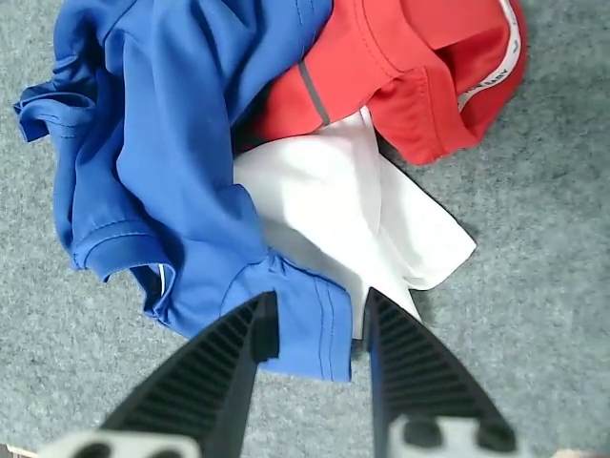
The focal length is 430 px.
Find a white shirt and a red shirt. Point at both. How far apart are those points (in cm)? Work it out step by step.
White shirt: pixel (352, 211), depth ~ 20.6 cm
Red shirt: pixel (411, 77), depth ~ 21.4 cm
Gap across the image ~ 7.3 cm
Depth gap = 21.4 - 20.6 = 0.8 cm
Total distance = sqrt(gap across the image**2 + depth gap**2) = sqrt(7.3**2 + 0.8**2) = 7.3 cm
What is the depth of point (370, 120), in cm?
24.4
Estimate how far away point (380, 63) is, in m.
0.195
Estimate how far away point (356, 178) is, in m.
0.212
